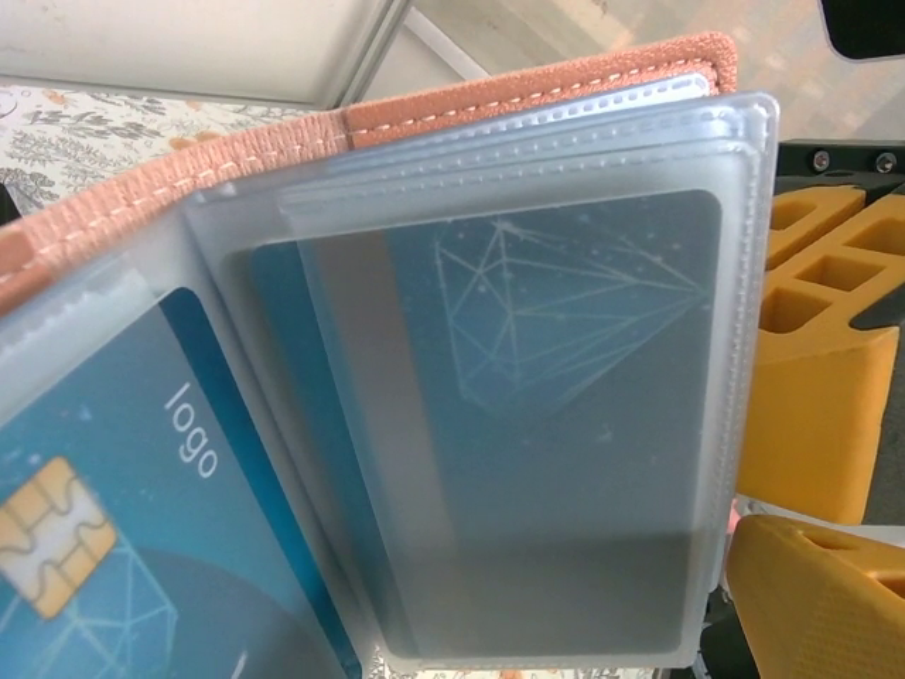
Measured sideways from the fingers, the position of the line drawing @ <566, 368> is 1.4 cm right.
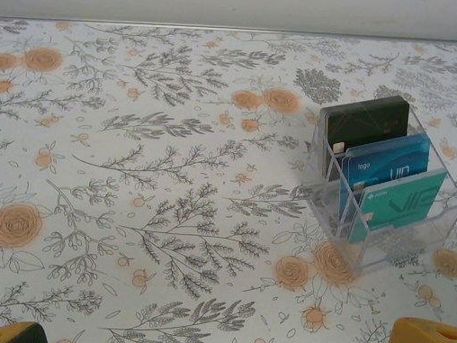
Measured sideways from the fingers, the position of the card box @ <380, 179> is 13.7 cm right.
